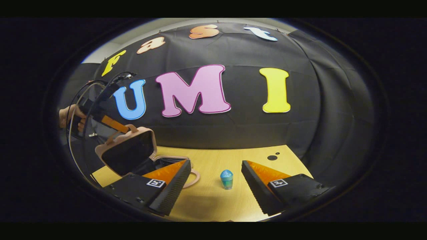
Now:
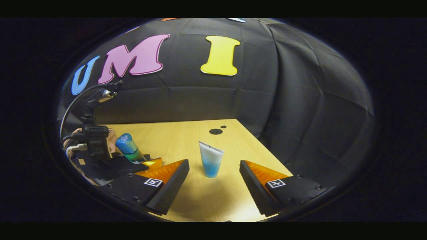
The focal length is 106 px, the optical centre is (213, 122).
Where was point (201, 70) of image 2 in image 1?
[263, 110]
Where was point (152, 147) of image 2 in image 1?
hidden
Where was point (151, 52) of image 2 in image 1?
[215, 90]
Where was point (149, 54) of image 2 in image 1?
[214, 92]
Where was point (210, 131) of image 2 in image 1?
[268, 157]
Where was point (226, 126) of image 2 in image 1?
[279, 153]
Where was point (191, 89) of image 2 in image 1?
[255, 124]
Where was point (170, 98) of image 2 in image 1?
[237, 132]
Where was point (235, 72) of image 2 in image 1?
[288, 109]
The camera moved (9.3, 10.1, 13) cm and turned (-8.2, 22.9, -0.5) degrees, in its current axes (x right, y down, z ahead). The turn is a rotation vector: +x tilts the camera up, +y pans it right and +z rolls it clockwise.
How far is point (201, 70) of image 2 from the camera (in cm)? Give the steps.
In image 1: (263, 110)
Lens distortion: too large to triangulate
Depth by eye ≈ 39.9 cm
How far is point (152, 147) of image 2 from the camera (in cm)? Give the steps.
In image 1: hidden, so can't triangulate
Depth by eye ≈ 32.4 cm
